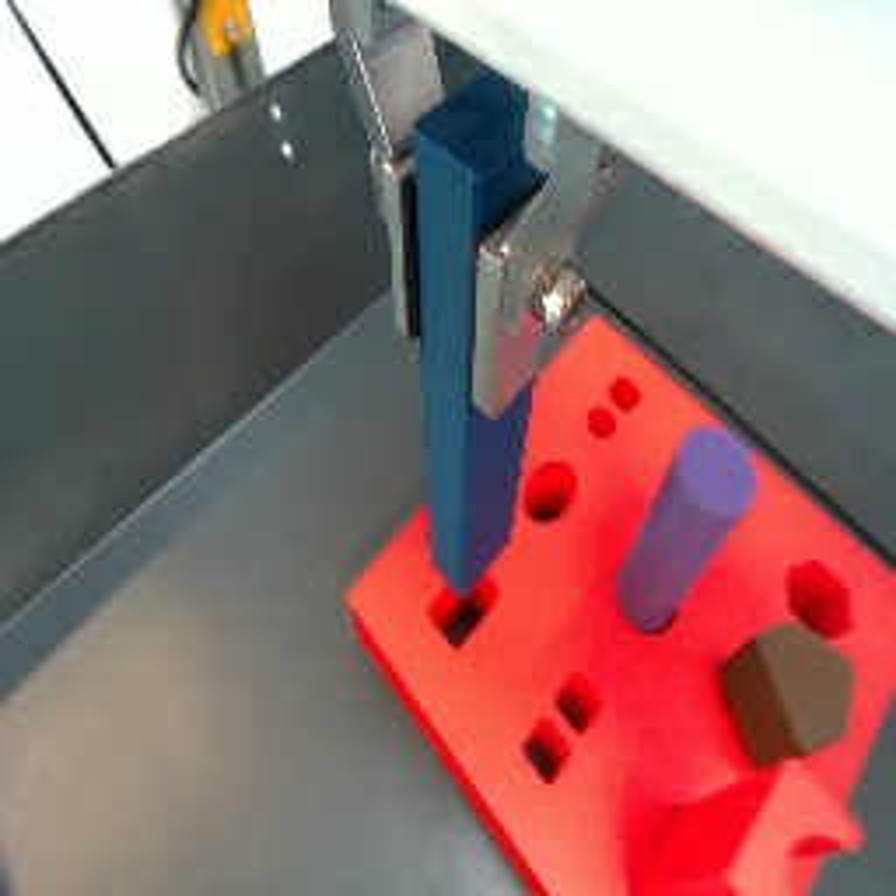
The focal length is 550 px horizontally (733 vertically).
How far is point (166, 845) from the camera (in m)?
0.30
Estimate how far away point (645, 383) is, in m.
0.36
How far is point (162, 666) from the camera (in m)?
0.34
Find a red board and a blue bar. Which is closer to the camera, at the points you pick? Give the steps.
Red board: pixel (579, 736), depth: about 27.4 cm
Blue bar: pixel (470, 162), depth: about 11.1 cm
Comparison: 11.1 < 27.4
Answer: blue bar
